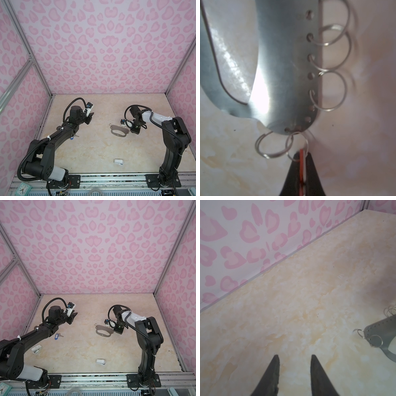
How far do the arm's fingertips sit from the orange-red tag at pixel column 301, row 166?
0.6 inches
